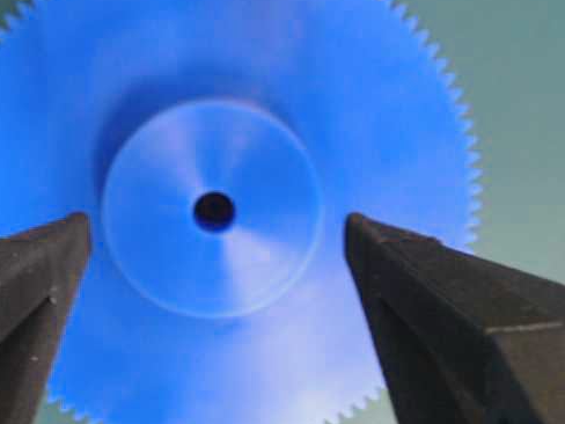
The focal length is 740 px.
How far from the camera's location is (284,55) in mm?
215

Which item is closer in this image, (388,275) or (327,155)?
(388,275)

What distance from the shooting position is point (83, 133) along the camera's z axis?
0.693ft

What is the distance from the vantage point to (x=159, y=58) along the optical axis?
21.1 centimetres

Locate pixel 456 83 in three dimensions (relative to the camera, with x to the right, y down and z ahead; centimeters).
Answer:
(5.2, -3.9, 22.5)

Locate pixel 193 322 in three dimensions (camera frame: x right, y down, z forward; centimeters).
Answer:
(-2.7, 3.4, 22.3)

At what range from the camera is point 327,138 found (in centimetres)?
22.0

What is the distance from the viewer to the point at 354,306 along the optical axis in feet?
0.750

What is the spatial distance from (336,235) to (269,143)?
0.036 meters

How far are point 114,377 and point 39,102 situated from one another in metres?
0.086

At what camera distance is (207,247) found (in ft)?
0.696

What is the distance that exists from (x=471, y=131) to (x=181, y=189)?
0.297 feet

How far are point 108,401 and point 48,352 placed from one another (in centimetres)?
9.6

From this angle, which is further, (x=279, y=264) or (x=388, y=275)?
(x=279, y=264)

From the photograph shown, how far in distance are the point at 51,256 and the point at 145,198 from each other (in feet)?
0.252

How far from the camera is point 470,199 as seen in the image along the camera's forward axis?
9.02 inches

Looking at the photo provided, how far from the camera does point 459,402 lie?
0.131m

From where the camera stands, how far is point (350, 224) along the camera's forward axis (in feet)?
0.536

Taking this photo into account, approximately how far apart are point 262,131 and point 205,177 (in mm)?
21

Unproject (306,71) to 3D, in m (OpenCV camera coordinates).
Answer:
(0.007, -0.041, 0.216)

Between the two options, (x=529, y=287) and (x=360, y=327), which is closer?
(x=529, y=287)
